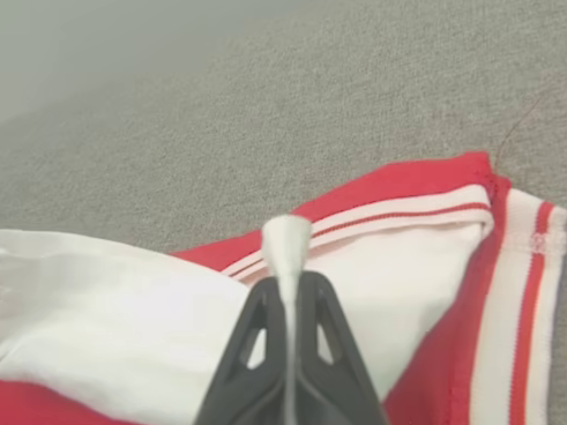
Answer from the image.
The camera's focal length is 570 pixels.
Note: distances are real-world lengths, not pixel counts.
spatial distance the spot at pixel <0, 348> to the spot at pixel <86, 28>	71.9 cm
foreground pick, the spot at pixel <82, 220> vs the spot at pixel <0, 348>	the spot at pixel <0, 348>
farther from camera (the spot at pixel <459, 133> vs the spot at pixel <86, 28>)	the spot at pixel <86, 28>
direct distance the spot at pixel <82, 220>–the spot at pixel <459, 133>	18.3 cm
